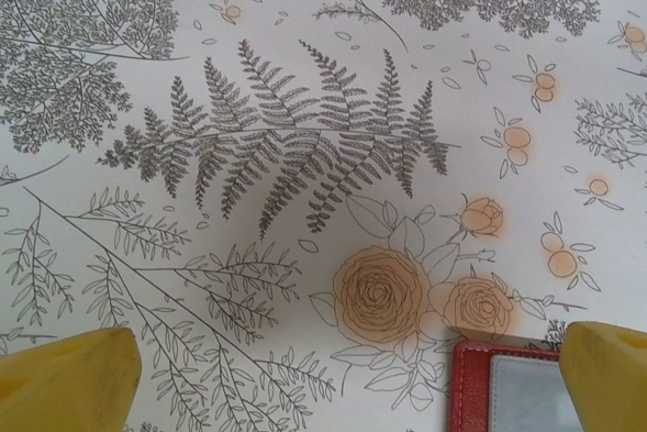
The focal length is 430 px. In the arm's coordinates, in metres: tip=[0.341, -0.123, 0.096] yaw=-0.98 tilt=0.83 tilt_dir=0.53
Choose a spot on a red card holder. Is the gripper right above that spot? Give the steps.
Red card holder: at (468, 422)
Where the gripper would land: (335, 350)
Error right in the image ≈ 0.050 m
Error up in the image ≈ -0.026 m
Image right, in the arm's axes = (cos(yaw), sin(yaw)) = (cos(-0.98), sin(-0.98)) = (0.557, -0.830)
Image up, in the arm's axes = (-sin(yaw), cos(yaw)) = (0.830, 0.557)
Move = error right * image right + error up * image up = 0.050 * (0.557, -0.830) + (-0.026) * (0.830, 0.557) = (0.006, -0.056) m
New position = tip + move = (0.341, -0.123) + (0.006, -0.056) = (0.347, -0.179) m
Length of the move = sqrt(0.006^2 + (-0.056)^2) = 0.056 m
Lined up (within 0.02 m)? 0.056 >= 0.02, so no
